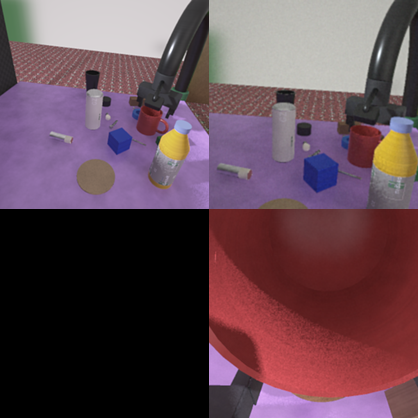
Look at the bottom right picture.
From this vantage point, how far off is the block @ (413, 405)? Write numbers in words.

sixteen centimetres

Camera distance of the mug @ (331, 263)? Write numbers in words.

twelve centimetres

Can you tell me whether the spot at (401, 416) or the spot at (311, 280) is closer to the camera?

the spot at (311, 280)

So how far away from us is the spot at (225, 252) in this picture? Write numbers in words.

six centimetres

How far apart are the block @ (413, 405) and the mug @ (331, 263) in real space, point to point? Write numbers in words.

fourteen centimetres

In this image, is the spot at (285, 250) over 6 centimetres away from the camera? Reply YES or NO.

YES

